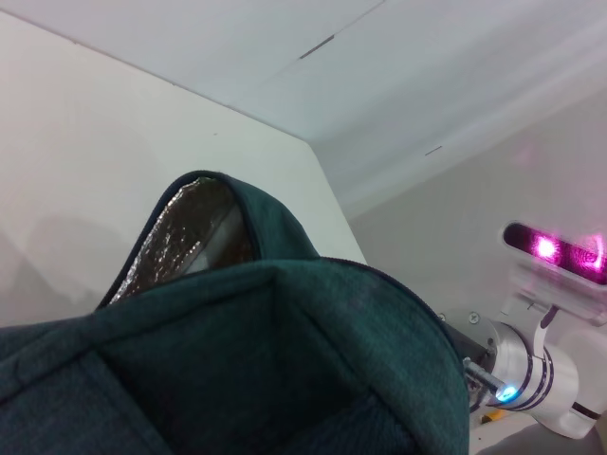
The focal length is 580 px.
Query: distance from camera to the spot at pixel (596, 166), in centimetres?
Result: 147.9
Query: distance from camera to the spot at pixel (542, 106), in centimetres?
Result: 134.6
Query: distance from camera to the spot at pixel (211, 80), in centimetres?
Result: 58.9
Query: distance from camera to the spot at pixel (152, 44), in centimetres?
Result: 49.3
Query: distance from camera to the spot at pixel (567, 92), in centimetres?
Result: 131.1
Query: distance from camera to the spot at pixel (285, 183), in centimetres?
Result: 73.3
